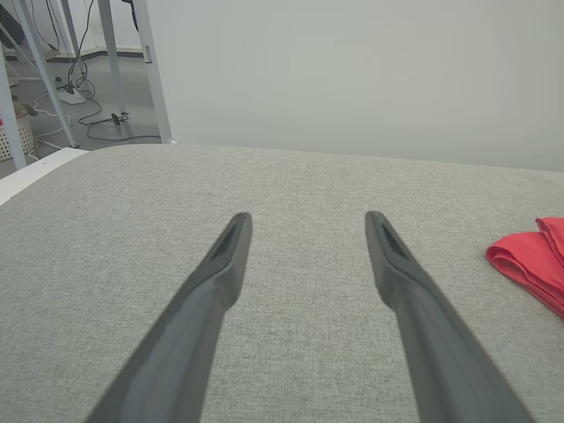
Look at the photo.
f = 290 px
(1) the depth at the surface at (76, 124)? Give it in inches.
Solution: 55.9 inches from the camera.
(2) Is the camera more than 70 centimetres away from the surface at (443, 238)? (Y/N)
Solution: N
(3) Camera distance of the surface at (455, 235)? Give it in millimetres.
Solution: Roughly 273 millimetres from the viewpoint.
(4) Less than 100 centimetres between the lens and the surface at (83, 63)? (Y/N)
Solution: N
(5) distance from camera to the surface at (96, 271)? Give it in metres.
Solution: Estimated at 0.238 metres.
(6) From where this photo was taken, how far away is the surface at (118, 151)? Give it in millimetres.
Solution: The surface at (118, 151) sits about 429 millimetres away.
